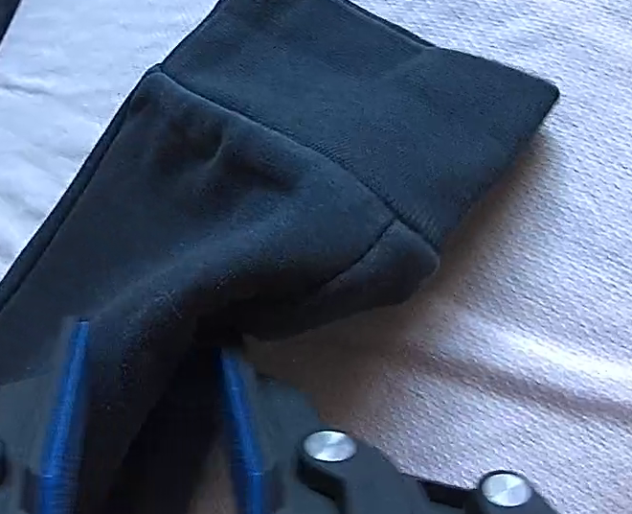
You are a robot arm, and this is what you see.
(1) Quick one: depth of the spot at pixel 144,245?
Solution: around 16.6 centimetres
(2) Camera distance of the spot at pixel 339,105?
Solution: around 14.0 centimetres
(3) Can you tell me whether the spot at pixel 210,73 or the spot at pixel 349,296 is closer to the camera?
Solution: the spot at pixel 349,296
